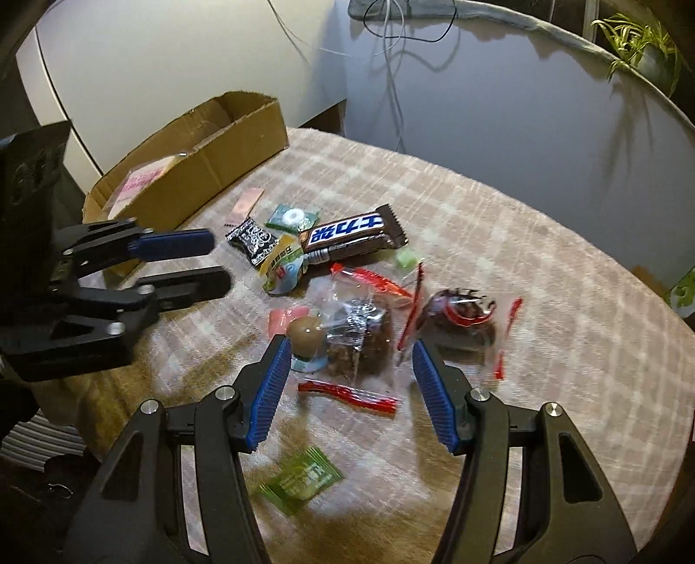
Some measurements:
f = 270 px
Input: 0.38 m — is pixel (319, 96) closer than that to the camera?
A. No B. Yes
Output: A. No
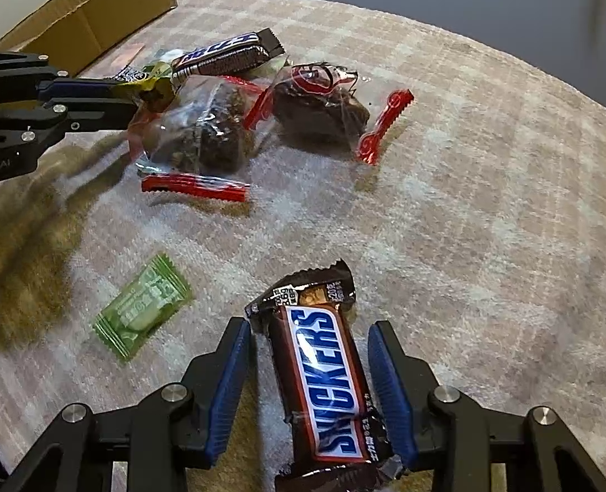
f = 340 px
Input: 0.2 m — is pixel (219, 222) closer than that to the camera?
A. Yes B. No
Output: A. Yes
